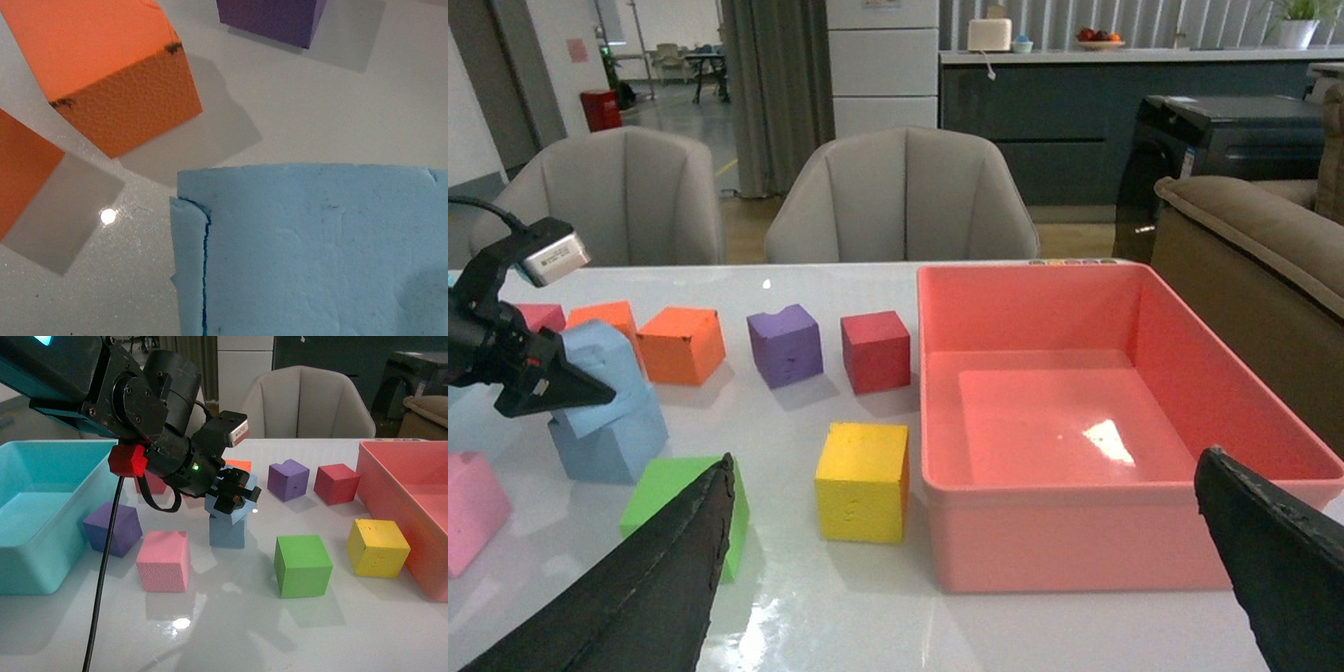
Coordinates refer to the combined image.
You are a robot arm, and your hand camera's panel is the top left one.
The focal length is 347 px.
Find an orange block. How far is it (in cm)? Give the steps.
Pixel: (117, 74)
Opposite edges: (40, 86), (167, 18)
Span in the image = √((167 − 40)² + (86 − 18)²) = 144 px
True span ≈ 5.8 cm
Distance from the camera = focal length × true span ÷ span in the image = 347 × 5.8 ÷ 144 = 14.0 cm
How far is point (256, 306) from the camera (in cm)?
6.2
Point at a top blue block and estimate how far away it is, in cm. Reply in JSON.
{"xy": [341, 283], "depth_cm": 6.2}
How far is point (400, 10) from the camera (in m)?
0.23
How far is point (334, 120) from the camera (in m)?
0.21
